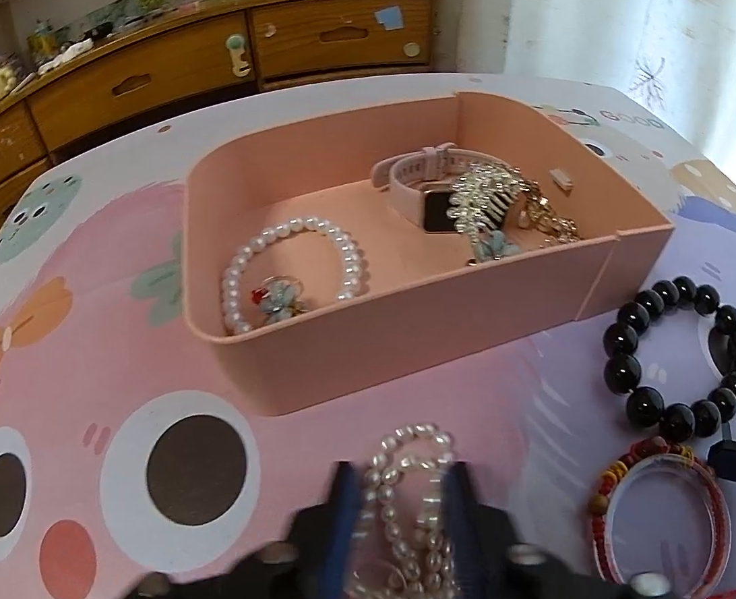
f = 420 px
Ranking the pink box at pixel (397, 348) and the crystal comb at pixel (478, 200) by distance from the camera, which comes out farther? the crystal comb
What's the distance from my viewpoint to pixel (606, 149)? 10.7 inches
Is pixel (430, 23) or is pixel (700, 575) the farther one from the camera? pixel (430, 23)
Distance of pixel (102, 346) from camera < 3.3 inches? (Y/N) N
Could you estimate how far pixel (410, 20) is from the camera? 26.3 inches
Next, the distance between pixel (430, 23) and the crystal comb at pixel (478, 200). 28.4 inches
Quick one: depth of pixel (181, 159)? 11.0 inches
